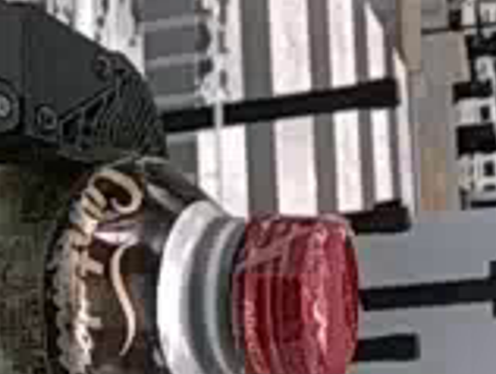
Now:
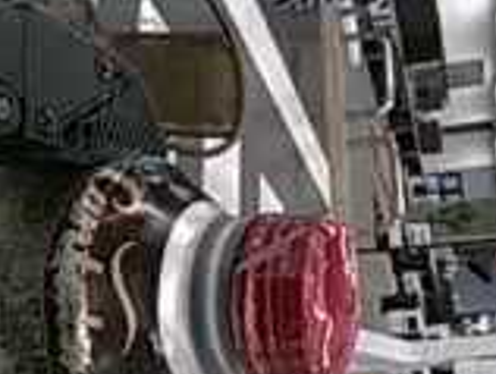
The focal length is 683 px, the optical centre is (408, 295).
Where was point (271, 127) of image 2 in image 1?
out of view
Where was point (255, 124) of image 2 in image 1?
out of view
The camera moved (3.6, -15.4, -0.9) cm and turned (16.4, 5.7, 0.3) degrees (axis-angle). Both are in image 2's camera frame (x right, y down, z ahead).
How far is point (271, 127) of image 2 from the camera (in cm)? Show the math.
In image 1: out of view, so can't triangulate
Estimated depth ≈ 515.6 cm
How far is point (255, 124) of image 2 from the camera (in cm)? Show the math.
In image 1: out of view, so can't triangulate
Estimated depth ≈ 476.0 cm
